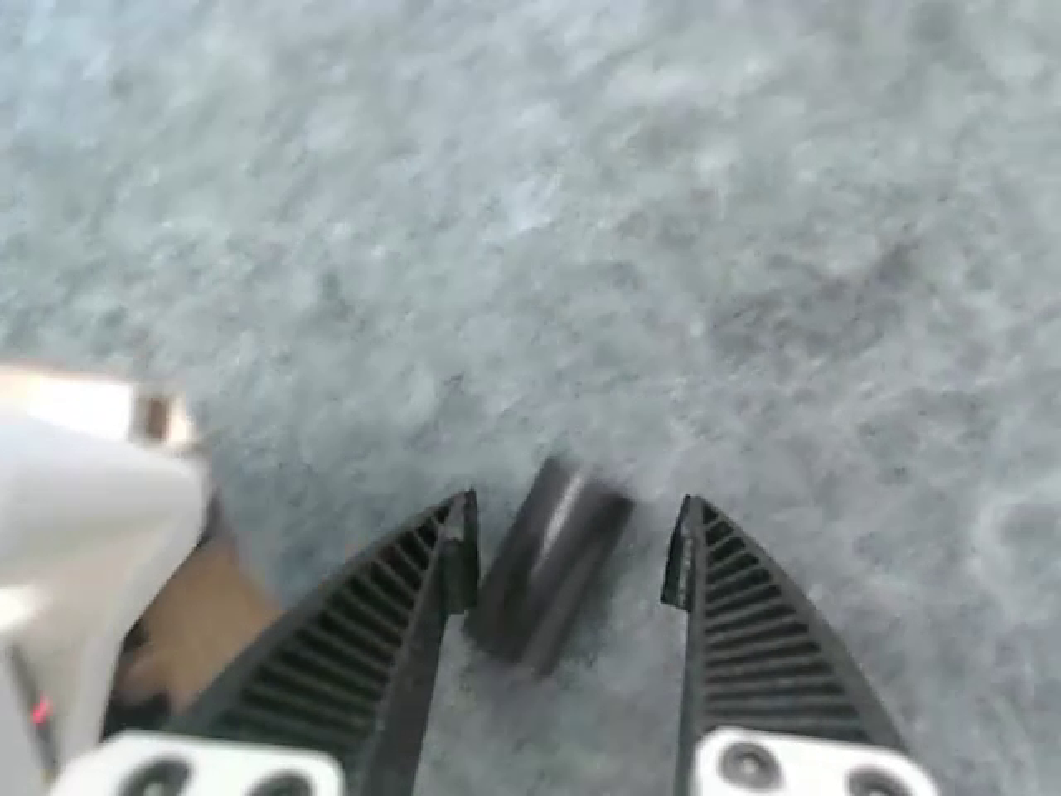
(1) Please report the distance between the lens and the dark sleeve @ <551, 563>.
Solution: 5.1 in
(2) How much jaw opening does the dark sleeve @ <551, 563> require?
Solution: 0.7 in
(3) Can you estimate how long the dark sleeve @ <551, 563> is?
Solution: 1.4 in
